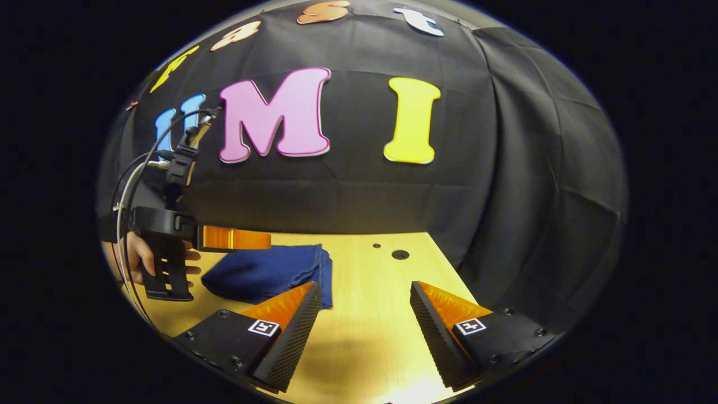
Is the camera closer to point (x=435, y=270) than to point (x=354, y=257)? Yes or no?

Yes

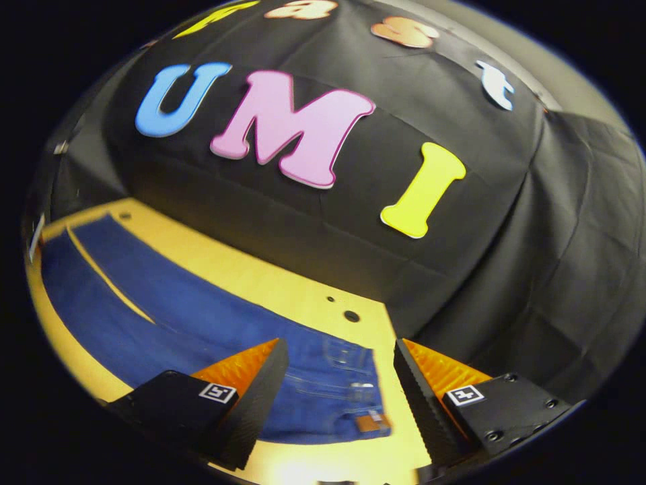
Is the camera closer to point (x=443, y=342) than to point (x=257, y=308)? Yes or no?

No

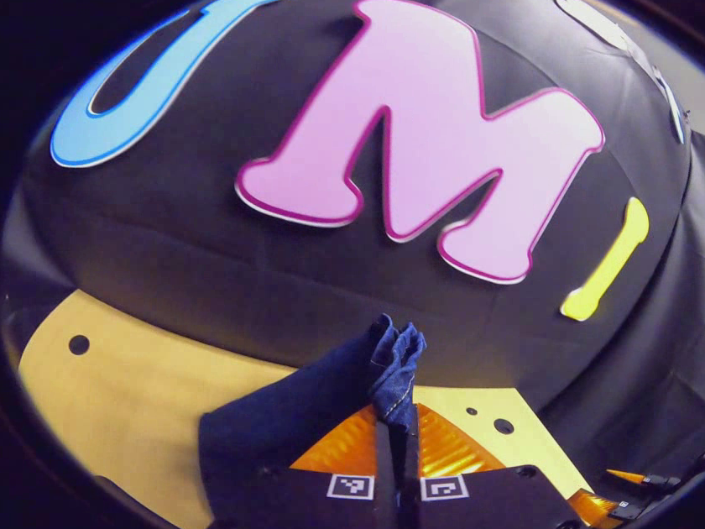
Is the camera closer to point (x=201, y=223) than to point (x=343, y=458)? Yes or no?

No

